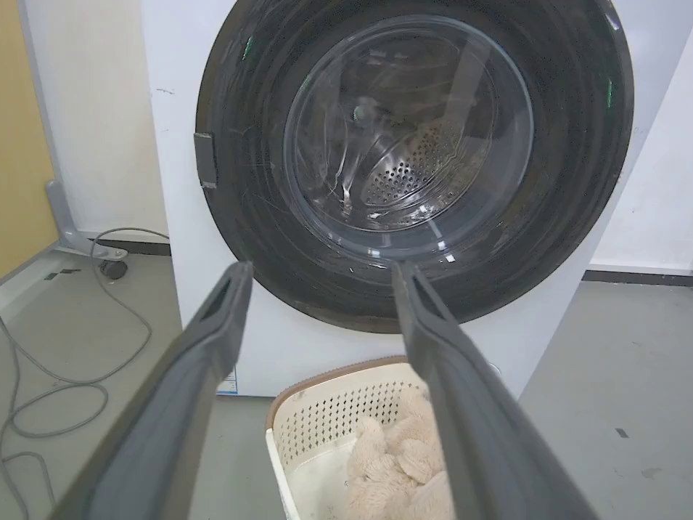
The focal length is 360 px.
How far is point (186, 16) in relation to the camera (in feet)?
1.177

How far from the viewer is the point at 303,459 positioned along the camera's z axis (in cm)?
58.9

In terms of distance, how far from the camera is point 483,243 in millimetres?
512

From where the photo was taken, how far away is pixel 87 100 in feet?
2.872

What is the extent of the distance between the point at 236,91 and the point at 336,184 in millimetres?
187

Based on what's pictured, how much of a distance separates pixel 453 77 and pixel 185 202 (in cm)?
37.5

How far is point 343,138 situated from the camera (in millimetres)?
477

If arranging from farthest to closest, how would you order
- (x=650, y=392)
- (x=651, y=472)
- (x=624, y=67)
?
(x=650, y=392), (x=651, y=472), (x=624, y=67)

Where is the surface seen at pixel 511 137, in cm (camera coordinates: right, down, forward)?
(21.5, -16.0, 46.7)

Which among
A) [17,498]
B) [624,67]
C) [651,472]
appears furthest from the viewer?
[651,472]

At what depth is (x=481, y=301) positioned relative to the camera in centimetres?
52.5

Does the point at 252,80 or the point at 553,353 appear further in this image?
the point at 553,353

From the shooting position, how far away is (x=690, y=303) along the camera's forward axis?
3.772 ft

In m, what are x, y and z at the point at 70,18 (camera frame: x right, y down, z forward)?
(-0.667, -0.584, 0.777)

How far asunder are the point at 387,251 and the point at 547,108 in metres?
0.274

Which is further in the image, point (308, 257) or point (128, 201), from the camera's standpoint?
point (128, 201)

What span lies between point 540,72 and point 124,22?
92.2cm

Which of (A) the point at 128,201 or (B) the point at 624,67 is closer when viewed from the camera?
(B) the point at 624,67

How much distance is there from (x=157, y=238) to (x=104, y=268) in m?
0.171

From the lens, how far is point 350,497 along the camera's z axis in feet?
1.496

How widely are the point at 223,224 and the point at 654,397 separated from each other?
98.7 cm

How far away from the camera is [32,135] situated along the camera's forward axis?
0.839m

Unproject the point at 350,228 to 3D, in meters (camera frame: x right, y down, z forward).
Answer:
(0.004, -0.047, 0.541)
